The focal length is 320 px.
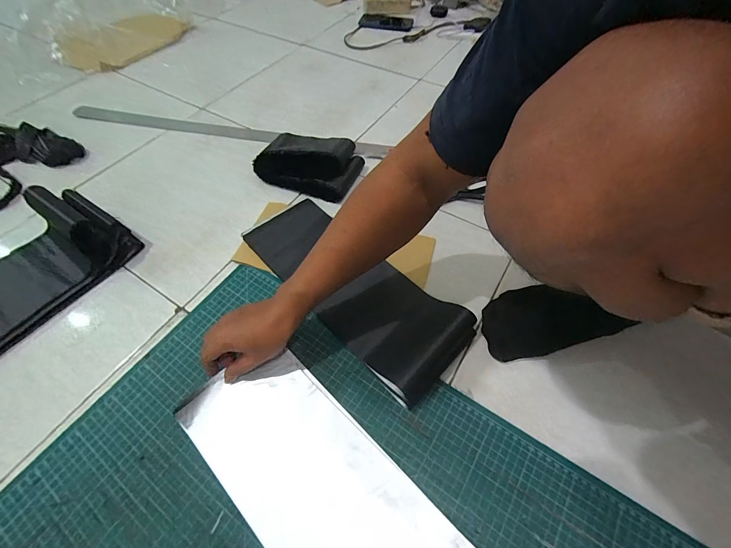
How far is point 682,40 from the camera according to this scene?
4.76 inches

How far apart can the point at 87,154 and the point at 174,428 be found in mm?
626

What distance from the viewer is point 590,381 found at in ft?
1.377

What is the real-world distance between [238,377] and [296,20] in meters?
1.118

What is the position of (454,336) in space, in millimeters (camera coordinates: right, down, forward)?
(120, 85, 424)

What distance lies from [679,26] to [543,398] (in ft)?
1.304

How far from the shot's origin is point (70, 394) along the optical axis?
1.374 ft

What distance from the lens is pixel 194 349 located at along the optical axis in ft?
1.479

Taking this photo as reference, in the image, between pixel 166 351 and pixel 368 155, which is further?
pixel 368 155

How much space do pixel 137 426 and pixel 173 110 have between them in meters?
0.706

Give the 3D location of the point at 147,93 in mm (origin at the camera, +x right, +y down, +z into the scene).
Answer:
(-537, -446, 780)

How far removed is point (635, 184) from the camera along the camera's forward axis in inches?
5.00

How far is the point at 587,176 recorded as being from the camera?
13.7 centimetres

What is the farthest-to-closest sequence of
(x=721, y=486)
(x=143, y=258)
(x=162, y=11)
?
(x=162, y=11), (x=143, y=258), (x=721, y=486)

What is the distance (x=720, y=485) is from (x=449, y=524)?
0.310 meters

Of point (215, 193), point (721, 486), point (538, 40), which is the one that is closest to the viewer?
point (538, 40)

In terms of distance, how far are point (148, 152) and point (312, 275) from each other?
22.79 inches

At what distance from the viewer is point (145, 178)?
635mm

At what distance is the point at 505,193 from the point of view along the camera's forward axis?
0.577ft

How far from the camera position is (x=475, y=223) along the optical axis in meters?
0.566

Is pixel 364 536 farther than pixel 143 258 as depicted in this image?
No

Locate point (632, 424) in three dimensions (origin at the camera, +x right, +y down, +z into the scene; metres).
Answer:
(0.333, 0.188, 0.394)

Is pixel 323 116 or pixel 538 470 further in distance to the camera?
pixel 323 116
